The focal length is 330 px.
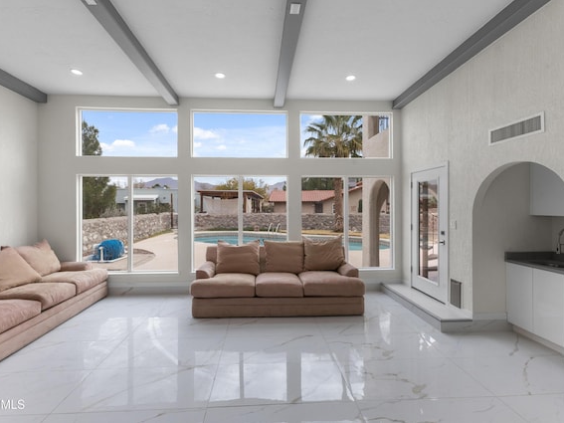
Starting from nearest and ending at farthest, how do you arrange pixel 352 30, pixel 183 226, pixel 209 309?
pixel 352 30 → pixel 209 309 → pixel 183 226

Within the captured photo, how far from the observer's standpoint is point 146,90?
516 centimetres

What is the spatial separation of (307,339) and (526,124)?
300 cm

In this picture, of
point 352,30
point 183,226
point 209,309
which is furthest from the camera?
point 183,226

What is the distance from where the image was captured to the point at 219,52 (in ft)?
12.9

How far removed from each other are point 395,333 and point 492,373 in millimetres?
1041

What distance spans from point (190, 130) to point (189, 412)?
4454 mm

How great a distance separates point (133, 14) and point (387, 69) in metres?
3.18

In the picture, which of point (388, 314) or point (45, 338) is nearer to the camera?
point (45, 338)

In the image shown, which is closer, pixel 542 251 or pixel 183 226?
pixel 542 251

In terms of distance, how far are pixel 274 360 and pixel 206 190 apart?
351 cm

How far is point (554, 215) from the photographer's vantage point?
3479mm

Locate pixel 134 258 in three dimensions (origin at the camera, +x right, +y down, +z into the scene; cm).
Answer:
(-258, 82, 561)

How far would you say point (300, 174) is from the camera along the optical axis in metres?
5.78

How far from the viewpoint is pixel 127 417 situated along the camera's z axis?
7.22 ft

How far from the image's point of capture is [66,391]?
8.23 feet

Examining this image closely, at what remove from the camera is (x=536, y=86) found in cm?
299

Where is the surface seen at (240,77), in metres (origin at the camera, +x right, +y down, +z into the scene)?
(-0.61, -1.94, 4.69)

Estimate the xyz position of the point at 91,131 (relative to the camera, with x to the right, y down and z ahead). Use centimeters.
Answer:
(-332, -138, 555)

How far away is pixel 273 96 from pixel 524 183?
3782 millimetres

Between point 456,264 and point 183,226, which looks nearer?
point 456,264

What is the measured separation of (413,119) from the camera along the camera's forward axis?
17.6 feet

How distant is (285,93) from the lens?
16.7 feet
